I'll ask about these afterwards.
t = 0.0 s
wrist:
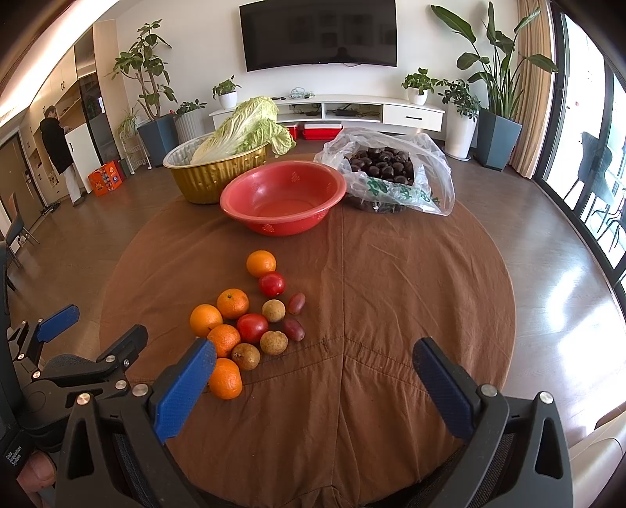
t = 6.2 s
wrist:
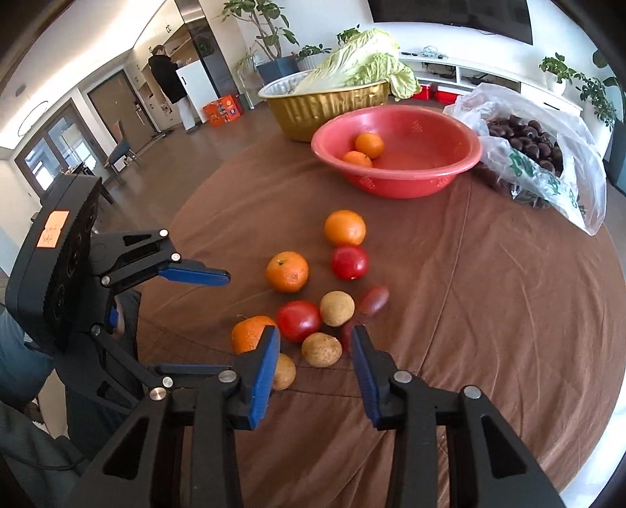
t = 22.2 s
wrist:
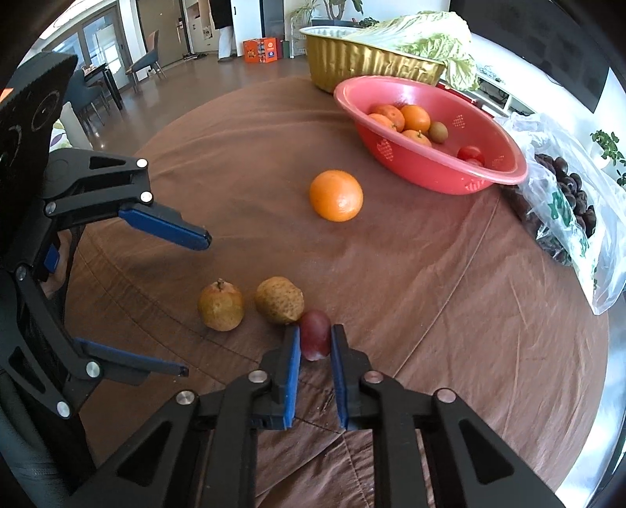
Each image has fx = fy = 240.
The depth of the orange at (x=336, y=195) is 14 cm.
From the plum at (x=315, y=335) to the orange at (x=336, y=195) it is 9 cm.
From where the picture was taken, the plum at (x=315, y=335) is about 11 cm away.
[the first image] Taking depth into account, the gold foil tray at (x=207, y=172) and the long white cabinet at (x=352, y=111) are 198 cm apart.
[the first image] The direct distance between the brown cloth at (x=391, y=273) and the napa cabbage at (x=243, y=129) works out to 36 cm.
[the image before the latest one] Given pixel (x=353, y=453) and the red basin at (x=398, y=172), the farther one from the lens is the red basin at (x=398, y=172).
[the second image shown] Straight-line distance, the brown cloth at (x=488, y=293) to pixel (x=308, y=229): 18 cm.
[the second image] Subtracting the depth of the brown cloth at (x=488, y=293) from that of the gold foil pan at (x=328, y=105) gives 12 cm.
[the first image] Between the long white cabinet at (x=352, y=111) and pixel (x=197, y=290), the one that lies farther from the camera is the long white cabinet at (x=352, y=111).
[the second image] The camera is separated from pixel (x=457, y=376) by 13 cm.
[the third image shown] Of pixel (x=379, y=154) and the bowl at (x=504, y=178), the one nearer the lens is the bowl at (x=504, y=178).
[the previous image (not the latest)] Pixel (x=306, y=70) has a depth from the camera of 161 cm.
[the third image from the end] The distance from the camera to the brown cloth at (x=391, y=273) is 29 cm.
